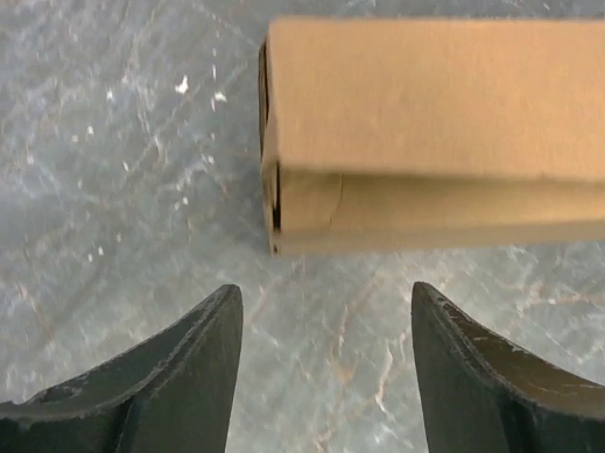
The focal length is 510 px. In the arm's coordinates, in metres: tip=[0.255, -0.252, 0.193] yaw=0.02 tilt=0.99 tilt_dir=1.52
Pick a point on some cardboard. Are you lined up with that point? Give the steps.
Cardboard: at (463, 133)
Spot straight below the gripper: (298, 288)
Error right in the image ≈ 0.036 m
Error up in the image ≈ 0.044 m
Image right, in the arm's axes = (cos(yaw), sin(yaw)) = (cos(0.02), sin(0.02)) = (1.000, 0.020)
Image up, in the arm's axes = (-sin(yaw), cos(yaw)) = (-0.020, 1.000)
Move = error right × image right + error up × image up = 0.036 × (1.000, 0.020) + 0.044 × (-0.020, 1.000) = (0.035, 0.045) m
Goal = tip + move = (0.255, -0.252) + (0.035, 0.045) = (0.290, -0.207) m
Distance to move = √(0.035² + 0.045²) = 0.057 m
Lined up (within 0.02 m)? 0.057 ≥ 0.02, so no
